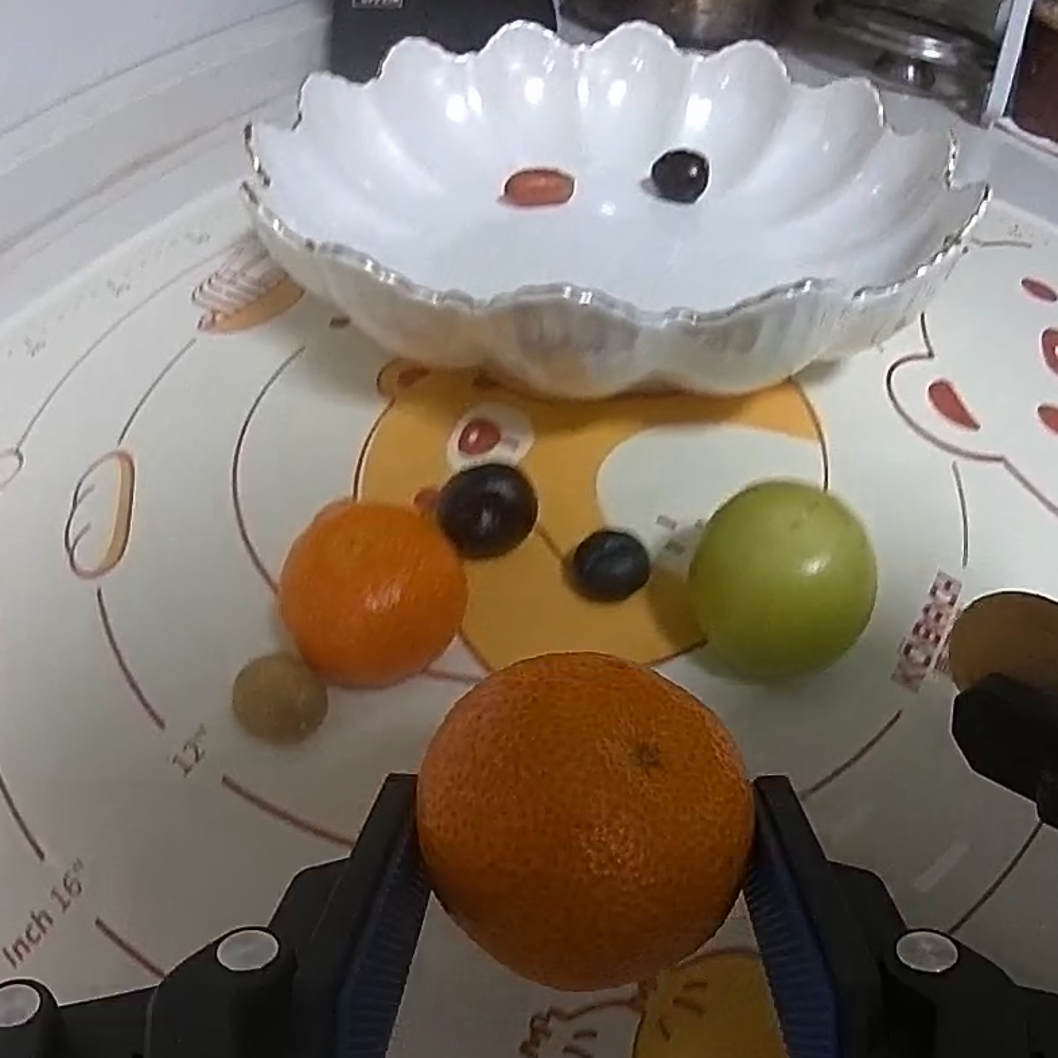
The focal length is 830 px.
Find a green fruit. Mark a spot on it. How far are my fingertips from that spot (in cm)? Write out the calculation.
Where the fingertips would meet: at (583, 800), depth ≈ 13.1 cm
Green fruit: at (785, 572), depth ≈ 18.7 cm
Forward = object depth − fingertip depth = 18.7 − 13.1 = 5.6 cm
Right of the fingertips ≈ 4.6 cm
Down from the fingertips ≈ -3.8 cm
Total distance = √(forward² + right² + down²) = √(5.6² + 4.6² + (-3.8)²) = 8.2 cm
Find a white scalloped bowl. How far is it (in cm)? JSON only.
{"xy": [823, 232], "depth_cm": 33.4}
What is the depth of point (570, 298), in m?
0.19
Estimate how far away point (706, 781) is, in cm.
10.4
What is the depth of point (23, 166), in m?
0.34
